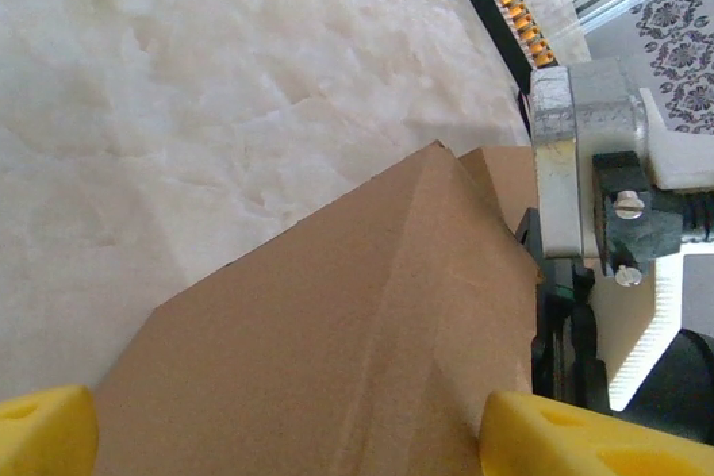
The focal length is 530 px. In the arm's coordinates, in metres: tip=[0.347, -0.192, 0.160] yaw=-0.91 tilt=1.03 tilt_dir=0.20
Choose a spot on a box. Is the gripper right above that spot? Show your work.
Box: pixel (298, 399)
Where the gripper would land: (289, 416)
Error right in the image ≈ 0.004 m
Error up in the image ≈ 0.003 m
Image right, in the arm's axes = (cos(yaw), sin(yaw)) = (cos(-0.91), sin(-0.91)) = (0.614, -0.790)
Image up, in the arm's axes = (-sin(yaw), cos(yaw)) = (0.790, 0.614)
Move = error right * image right + error up * image up = 0.004 * (0.614, -0.790) + 0.003 * (0.790, 0.614) = (0.005, -0.001) m
Goal = tip + move = (0.347, -0.192) + (0.005, -0.001) = (0.352, -0.193) m
Length of the move = sqrt(0.005^2 + (-0.001)^2) = 0.005 m
Lined up (within 0.02 m)? 0.005 < 0.02, so yes
